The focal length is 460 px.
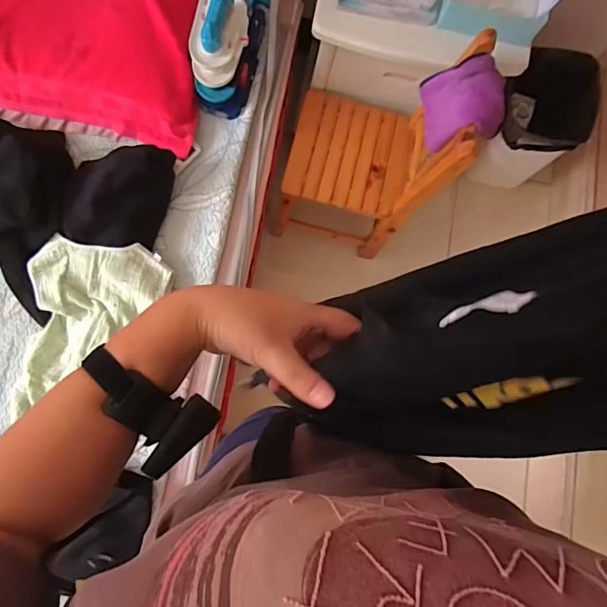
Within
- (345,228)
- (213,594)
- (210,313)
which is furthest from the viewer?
(345,228)

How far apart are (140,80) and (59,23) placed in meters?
0.210

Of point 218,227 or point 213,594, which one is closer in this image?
point 213,594

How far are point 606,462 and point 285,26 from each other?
1170 millimetres

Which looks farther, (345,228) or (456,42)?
(345,228)

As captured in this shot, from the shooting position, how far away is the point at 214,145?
1.004m

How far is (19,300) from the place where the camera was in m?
0.888

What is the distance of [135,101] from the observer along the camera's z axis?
94.4 cm

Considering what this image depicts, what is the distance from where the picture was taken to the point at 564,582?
0.176 metres

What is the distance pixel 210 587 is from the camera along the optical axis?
154 millimetres

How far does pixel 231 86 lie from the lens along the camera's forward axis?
0.986m

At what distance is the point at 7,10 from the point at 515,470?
1591 mm

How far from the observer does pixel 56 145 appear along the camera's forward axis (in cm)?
86.8

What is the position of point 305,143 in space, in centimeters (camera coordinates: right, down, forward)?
(-0.6, -37.1, 110.6)

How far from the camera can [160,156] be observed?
0.920m

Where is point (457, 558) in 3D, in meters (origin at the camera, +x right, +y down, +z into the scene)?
(0.058, 0.099, 0.180)

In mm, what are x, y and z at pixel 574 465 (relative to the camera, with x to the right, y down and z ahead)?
(607, 376, 1116)

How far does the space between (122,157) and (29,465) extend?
0.737 metres

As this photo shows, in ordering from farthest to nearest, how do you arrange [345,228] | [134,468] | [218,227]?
1. [345,228]
2. [218,227]
3. [134,468]

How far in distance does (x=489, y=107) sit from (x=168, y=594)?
97.5cm

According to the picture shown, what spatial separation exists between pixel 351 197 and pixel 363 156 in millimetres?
102

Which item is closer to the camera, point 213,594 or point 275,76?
point 213,594

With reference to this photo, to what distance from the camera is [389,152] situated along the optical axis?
1.133 m
